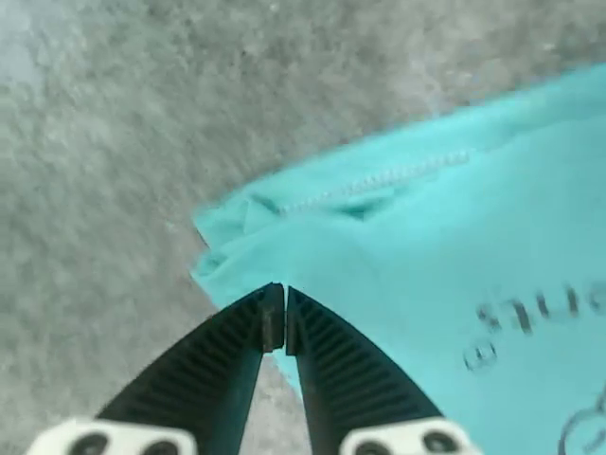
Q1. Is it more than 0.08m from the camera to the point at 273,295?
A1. yes

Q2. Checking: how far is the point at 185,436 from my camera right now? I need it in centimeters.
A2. approximately 7.3cm

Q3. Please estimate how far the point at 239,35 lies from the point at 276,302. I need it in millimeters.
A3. approximately 74mm

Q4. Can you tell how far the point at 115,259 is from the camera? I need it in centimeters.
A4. approximately 15.3cm

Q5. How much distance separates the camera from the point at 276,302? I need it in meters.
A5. approximately 0.124m

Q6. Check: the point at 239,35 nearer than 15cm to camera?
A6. yes

